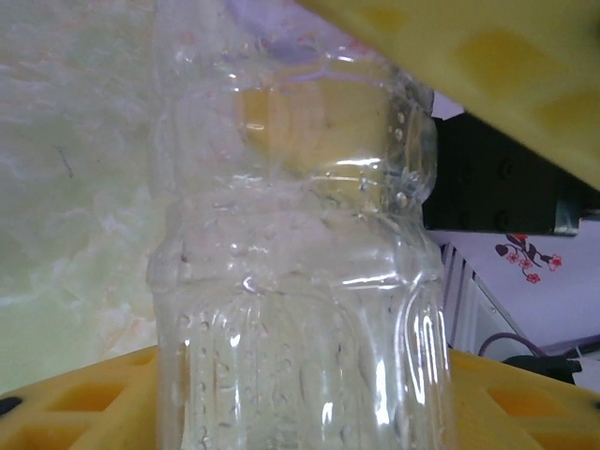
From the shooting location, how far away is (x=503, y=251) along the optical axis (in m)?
0.621

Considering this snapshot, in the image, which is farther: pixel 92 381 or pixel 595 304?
pixel 595 304

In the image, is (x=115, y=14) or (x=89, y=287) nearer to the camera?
(x=89, y=287)

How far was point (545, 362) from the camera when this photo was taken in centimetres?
34.0

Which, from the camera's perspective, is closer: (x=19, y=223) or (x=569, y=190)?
(x=569, y=190)

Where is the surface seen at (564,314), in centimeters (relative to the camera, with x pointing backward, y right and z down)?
(-62.3, 45.2, 15.3)

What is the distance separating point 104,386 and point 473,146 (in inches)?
4.82

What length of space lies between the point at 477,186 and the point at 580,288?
0.627 meters

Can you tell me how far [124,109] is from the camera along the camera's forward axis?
1.076 ft

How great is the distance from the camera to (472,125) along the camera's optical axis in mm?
121

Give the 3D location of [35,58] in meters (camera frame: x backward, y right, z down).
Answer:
(-0.293, -0.213, -0.134)

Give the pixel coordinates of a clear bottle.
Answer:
(300, 310)

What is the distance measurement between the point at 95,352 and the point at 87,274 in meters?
0.052

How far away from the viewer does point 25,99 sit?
0.898ft

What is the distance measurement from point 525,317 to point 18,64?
78.7cm

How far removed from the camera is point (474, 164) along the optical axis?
4.72 inches

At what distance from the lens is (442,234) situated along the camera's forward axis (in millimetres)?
658

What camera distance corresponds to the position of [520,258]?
2.010 feet
